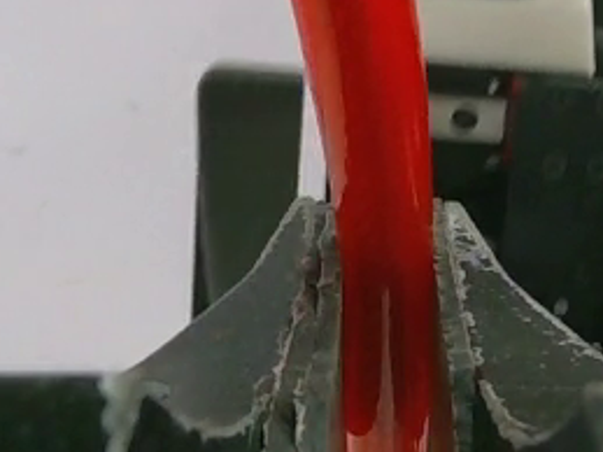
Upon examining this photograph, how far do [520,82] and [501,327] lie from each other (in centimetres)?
11.1

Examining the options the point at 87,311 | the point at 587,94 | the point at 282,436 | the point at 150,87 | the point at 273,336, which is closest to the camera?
the point at 282,436

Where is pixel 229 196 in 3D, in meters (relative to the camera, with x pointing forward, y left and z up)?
(0.185, 0.014, 0.006)

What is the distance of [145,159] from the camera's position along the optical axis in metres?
0.73

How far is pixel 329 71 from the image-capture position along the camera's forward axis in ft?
0.31

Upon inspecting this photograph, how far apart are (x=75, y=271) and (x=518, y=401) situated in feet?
2.38

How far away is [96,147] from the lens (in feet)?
2.39

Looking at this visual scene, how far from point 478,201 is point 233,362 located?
0.13 metres

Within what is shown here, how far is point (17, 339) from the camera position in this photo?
0.79 m

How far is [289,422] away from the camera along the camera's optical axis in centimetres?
6.8

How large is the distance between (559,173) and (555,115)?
0.01 m

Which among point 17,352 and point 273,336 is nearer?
point 273,336

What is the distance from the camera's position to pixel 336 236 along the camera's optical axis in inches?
4.66

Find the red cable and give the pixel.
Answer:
(357, 78)

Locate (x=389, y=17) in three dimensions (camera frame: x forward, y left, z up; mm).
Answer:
(90, -9, 21)

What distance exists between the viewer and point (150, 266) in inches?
30.12

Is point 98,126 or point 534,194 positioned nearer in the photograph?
point 534,194

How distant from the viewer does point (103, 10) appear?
26.93 inches
